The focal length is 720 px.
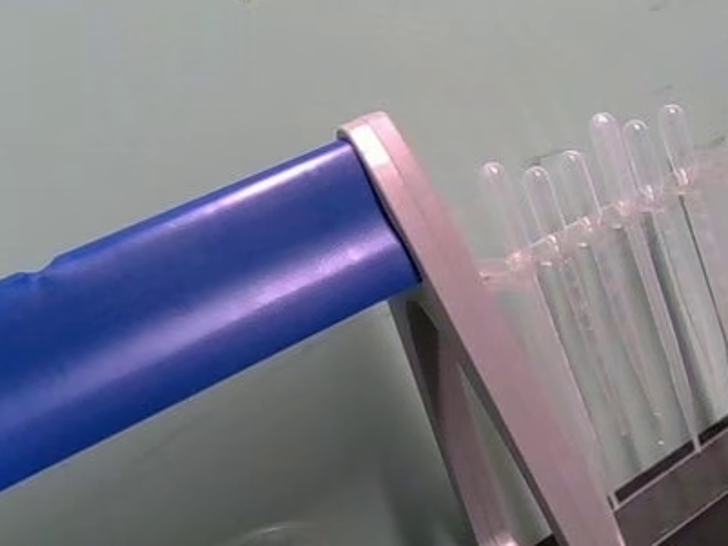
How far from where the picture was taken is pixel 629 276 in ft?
1.485

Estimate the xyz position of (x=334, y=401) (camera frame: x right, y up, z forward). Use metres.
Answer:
(-0.017, -0.081, 0.447)

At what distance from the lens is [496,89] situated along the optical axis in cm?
47.8

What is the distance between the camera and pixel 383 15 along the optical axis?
1.492ft

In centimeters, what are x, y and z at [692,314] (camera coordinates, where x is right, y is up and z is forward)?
(22.2, -2.8, 46.3)

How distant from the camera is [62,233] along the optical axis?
15.95 inches

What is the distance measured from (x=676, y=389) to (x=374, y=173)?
0.296m

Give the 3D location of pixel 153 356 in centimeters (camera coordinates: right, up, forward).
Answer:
(-7.5, -3.1, 26.5)

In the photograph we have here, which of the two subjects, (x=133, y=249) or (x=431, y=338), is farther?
(x=431, y=338)

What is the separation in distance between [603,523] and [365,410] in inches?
7.45

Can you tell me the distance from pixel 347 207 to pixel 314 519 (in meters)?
0.239

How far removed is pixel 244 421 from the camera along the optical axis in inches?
16.91

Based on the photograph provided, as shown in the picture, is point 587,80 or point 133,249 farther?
point 587,80

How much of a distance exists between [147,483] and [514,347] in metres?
0.238

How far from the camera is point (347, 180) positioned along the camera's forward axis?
29.3 centimetres

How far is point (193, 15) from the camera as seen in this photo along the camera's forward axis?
16.65 inches

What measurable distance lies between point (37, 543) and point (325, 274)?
0.248m

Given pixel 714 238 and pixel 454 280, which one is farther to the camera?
pixel 714 238

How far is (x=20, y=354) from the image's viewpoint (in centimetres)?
25.6

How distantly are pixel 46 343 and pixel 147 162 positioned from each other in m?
0.182

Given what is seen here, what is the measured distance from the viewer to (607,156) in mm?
450
